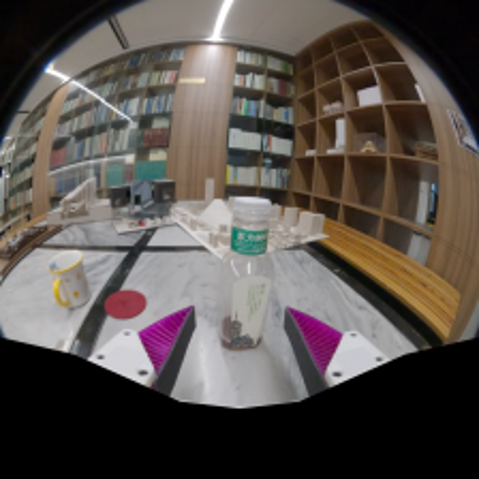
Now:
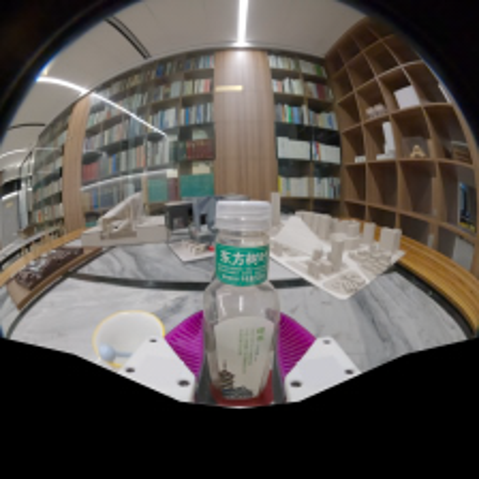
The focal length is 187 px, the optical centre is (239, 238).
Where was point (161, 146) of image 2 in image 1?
[122, 133]
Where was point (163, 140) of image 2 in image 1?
[125, 127]
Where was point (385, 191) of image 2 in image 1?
[334, 184]
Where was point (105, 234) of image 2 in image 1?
[65, 213]
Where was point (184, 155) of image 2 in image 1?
[142, 142]
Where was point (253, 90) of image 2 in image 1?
[214, 83]
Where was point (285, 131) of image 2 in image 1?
[239, 123]
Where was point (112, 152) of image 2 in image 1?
[79, 138]
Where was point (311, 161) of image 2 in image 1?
[261, 152]
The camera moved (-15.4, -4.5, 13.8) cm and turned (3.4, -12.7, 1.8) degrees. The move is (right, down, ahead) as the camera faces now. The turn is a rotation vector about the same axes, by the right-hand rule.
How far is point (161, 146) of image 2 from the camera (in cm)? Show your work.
Same point in image 1: (122, 133)
Lens distortion: too large to triangulate
Depth by eye ≈ 205.6 cm
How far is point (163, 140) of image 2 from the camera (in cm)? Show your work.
Same point in image 1: (125, 127)
Lens distortion: too large to triangulate
Depth by eye ≈ 203.4 cm
